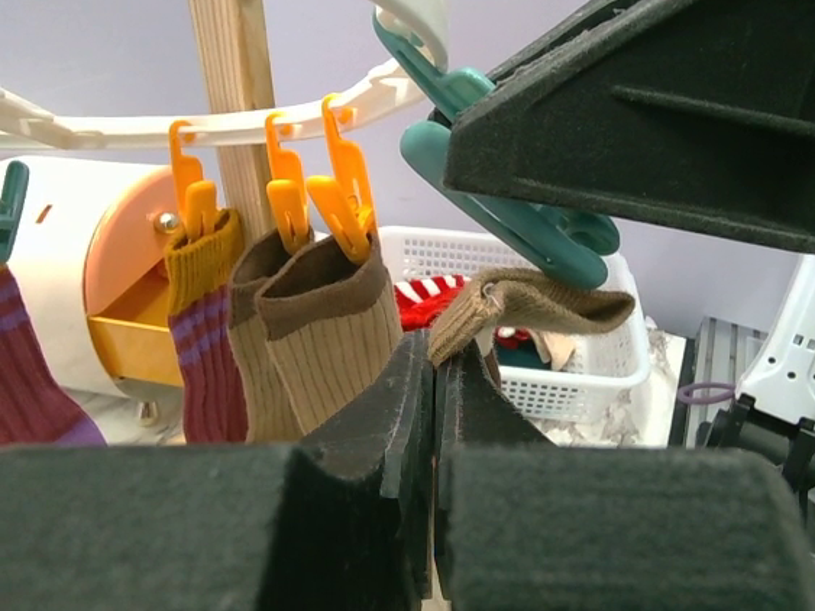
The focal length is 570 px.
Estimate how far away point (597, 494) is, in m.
0.03
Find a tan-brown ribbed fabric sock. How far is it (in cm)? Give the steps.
Location: (329, 314)
Opposite edges: (270, 355), (394, 303)
Size in pixels = √((394 − 270)² + (355 − 303)²) = 134 px
Physical size ≈ 4.7 cm
Depth = focal length × physical size / size in pixels = 570 × 4.7 / 134 = 20.0 cm
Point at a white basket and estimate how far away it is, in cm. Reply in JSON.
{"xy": [610, 362], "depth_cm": 66.0}
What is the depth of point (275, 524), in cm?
3.5
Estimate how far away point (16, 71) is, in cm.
57.4
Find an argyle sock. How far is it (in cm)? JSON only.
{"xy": [197, 267], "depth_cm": 23.7}
